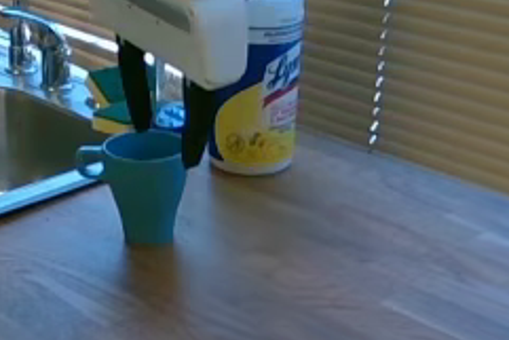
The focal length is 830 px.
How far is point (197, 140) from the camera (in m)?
0.731
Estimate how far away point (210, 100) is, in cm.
70.7
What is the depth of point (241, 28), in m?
0.639
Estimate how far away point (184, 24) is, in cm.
66.0
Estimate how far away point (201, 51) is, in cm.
64.8
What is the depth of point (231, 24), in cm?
63.3
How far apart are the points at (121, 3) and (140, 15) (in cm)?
3.2
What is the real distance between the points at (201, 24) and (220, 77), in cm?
4.4
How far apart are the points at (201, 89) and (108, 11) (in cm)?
13.7
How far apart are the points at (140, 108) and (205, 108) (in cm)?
10.5
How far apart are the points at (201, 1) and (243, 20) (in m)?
0.038
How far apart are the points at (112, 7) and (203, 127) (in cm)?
14.0
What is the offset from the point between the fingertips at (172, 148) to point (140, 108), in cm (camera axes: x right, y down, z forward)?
-3.0, -3.9, 0.6
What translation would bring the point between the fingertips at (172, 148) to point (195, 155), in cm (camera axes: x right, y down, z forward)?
2.2, 1.4, -4.6
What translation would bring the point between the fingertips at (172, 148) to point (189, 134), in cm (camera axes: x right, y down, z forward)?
1.6, -0.2, -6.1
